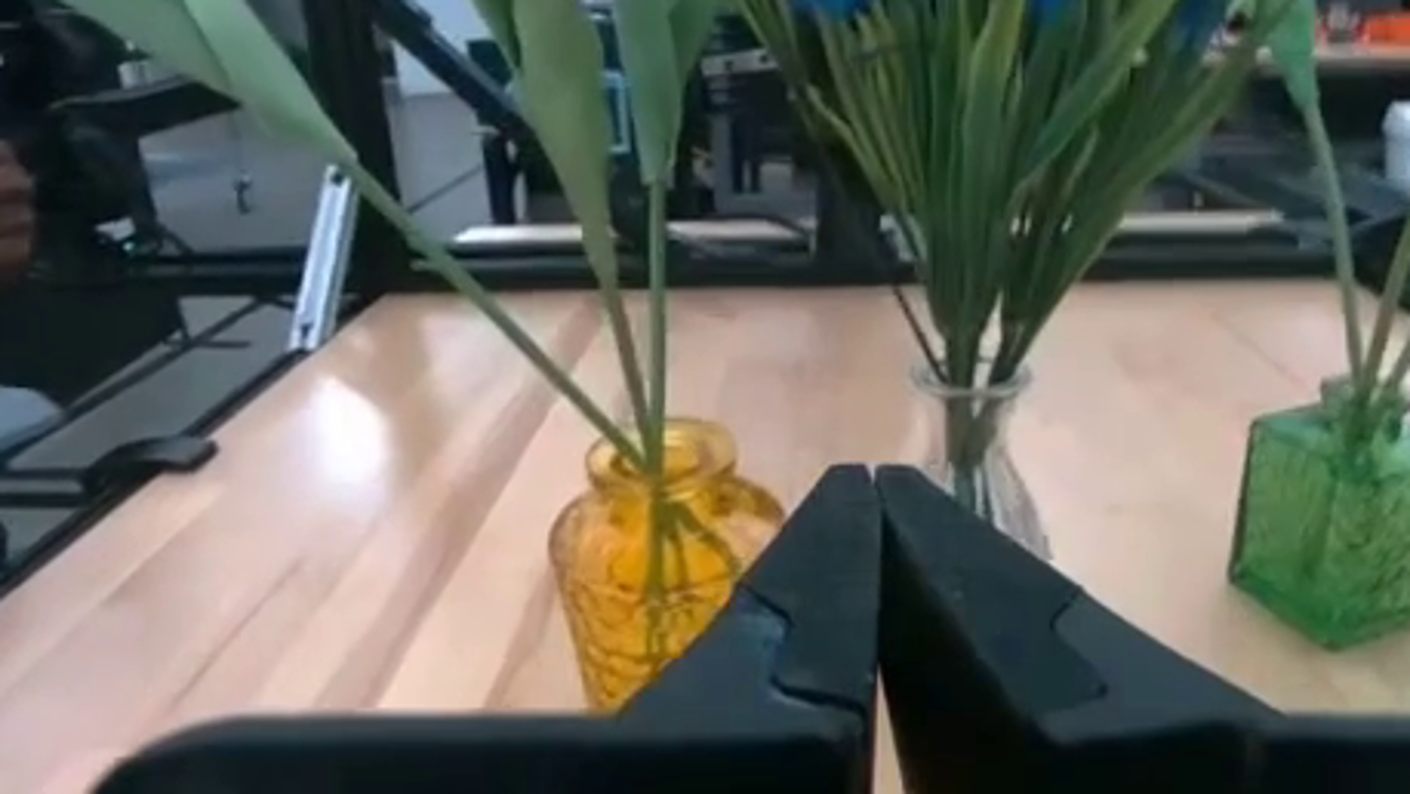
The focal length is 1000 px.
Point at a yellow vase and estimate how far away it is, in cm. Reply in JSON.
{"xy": [651, 555], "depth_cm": 29.1}
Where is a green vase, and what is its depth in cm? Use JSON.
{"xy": [1349, 497], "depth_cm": 33.2}
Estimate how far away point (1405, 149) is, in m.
2.619
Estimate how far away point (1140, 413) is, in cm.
53.2
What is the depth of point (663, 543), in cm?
29.1
